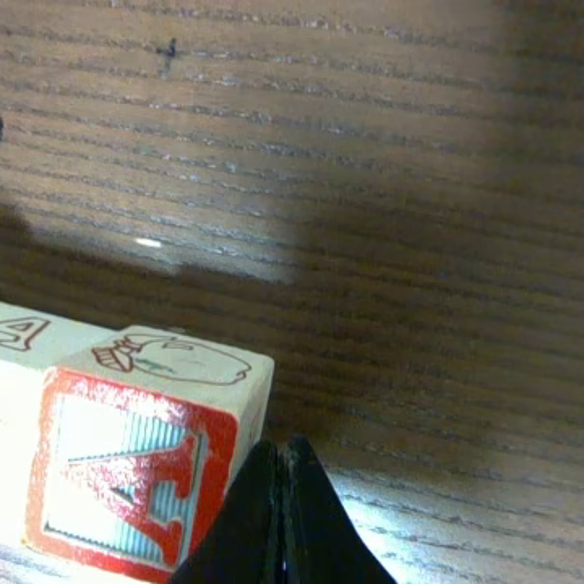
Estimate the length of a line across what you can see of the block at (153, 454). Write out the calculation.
Physical size ≈ 2.9 cm
Opposite edges: (41, 426), (234, 475)
Size in pixels = √((234 − 41)² + (475 − 426)²) = 199 px
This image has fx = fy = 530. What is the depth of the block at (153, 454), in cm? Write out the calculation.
Depth = focal length × physical size ÷ size in pixels = 530 × 2.9 ÷ 199 = 7.7 cm
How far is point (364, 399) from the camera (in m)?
0.10
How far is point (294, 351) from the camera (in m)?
0.10
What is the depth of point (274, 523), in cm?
7.2
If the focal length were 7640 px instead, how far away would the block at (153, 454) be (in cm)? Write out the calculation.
Depth = focal length × physical size ÷ size in pixels = 7640 × 2.9 ÷ 199 = 111.3 cm
